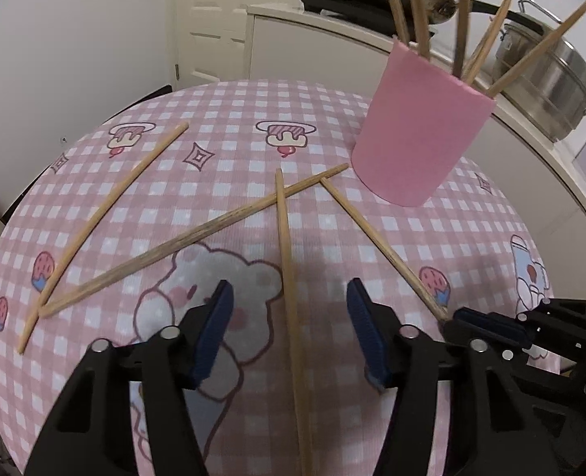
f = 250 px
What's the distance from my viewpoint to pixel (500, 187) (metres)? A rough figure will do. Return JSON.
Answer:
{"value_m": 0.34}
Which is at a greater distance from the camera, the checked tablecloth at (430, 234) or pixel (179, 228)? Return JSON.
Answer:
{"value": "checked tablecloth at (430, 234)"}
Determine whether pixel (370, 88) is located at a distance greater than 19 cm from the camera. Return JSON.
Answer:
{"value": true}
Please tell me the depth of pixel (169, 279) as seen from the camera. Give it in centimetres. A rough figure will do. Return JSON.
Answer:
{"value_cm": 13}
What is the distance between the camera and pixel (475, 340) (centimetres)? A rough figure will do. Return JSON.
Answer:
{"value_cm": 7}
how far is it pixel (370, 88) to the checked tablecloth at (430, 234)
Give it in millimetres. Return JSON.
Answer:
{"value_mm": 320}
